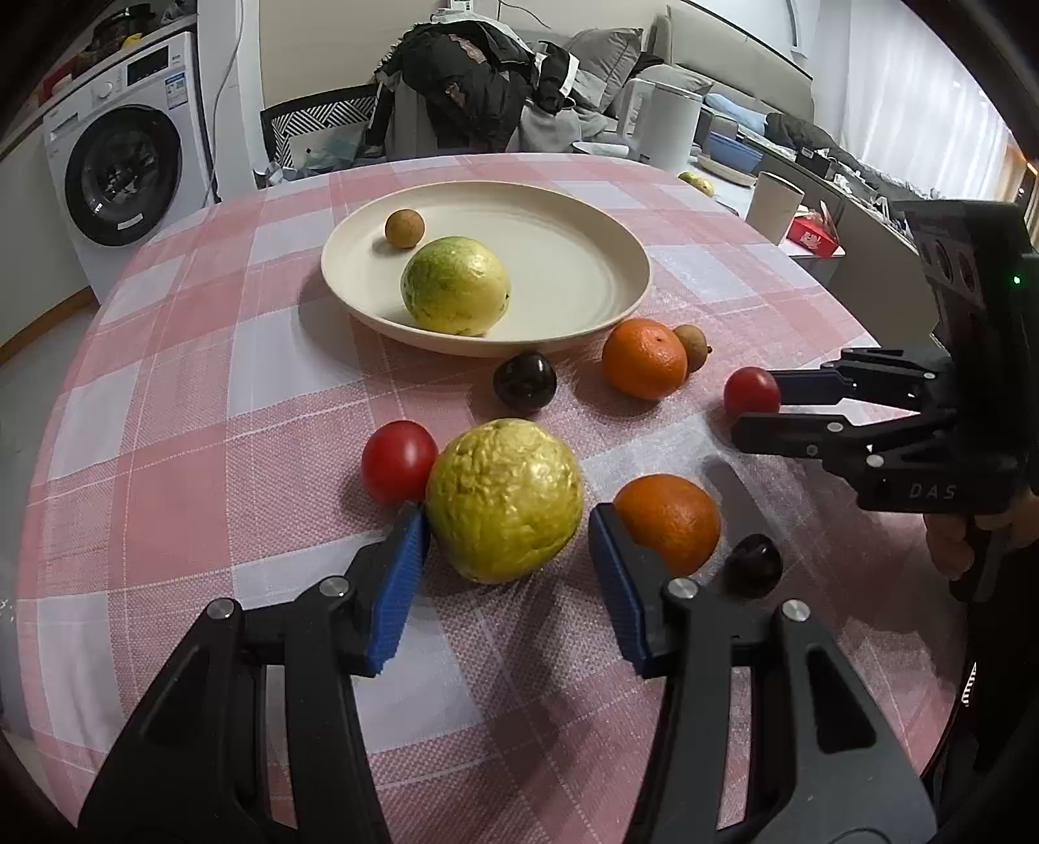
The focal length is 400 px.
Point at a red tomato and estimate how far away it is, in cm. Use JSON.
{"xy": [397, 461], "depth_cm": 12.9}
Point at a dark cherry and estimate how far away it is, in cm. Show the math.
Position in the image: (523, 380)
Opposite edges: (501, 402), (551, 364)
Size in pixels = √((551 - 501)² + (402 - 364)²) = 63 px
Actual size ≈ 2.6 cm
Distance from the camera = focal length · actual size / size in pixels = 400 · 2.6 / 63 = 16.5 cm
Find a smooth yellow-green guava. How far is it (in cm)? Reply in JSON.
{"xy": [454, 284], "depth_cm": 16.4}
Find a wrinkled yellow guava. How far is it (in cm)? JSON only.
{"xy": [506, 500], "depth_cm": 10.3}
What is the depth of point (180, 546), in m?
0.12
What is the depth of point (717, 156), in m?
0.86
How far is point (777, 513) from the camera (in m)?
0.15
